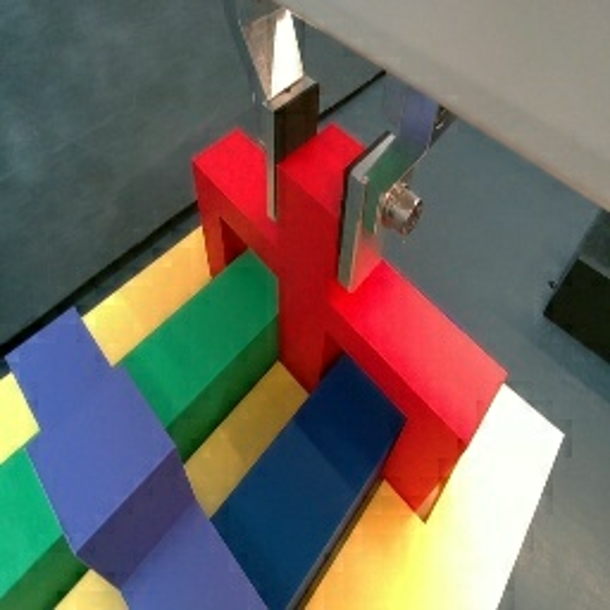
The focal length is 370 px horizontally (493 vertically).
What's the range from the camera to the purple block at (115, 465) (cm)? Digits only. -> 10.3
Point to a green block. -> (179, 384)
